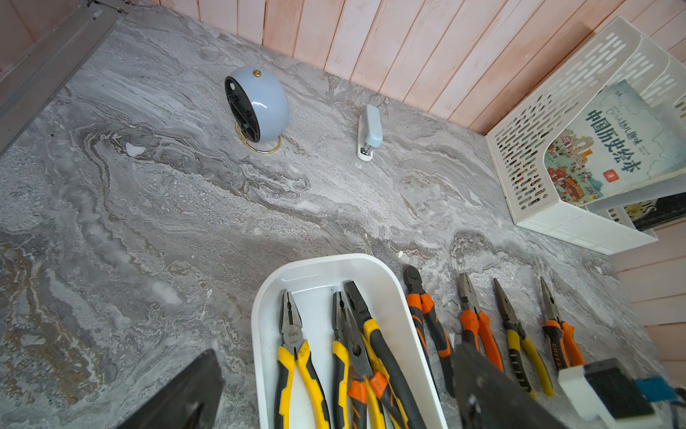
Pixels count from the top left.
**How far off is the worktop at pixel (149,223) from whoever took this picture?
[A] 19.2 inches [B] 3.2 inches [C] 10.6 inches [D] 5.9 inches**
C

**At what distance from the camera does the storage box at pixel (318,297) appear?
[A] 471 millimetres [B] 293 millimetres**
B

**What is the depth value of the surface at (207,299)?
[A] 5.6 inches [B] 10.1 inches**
B

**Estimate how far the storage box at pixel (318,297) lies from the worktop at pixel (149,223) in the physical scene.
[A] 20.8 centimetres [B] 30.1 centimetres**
A

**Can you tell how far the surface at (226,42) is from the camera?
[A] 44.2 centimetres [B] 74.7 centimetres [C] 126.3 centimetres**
A

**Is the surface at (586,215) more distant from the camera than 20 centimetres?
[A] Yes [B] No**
A

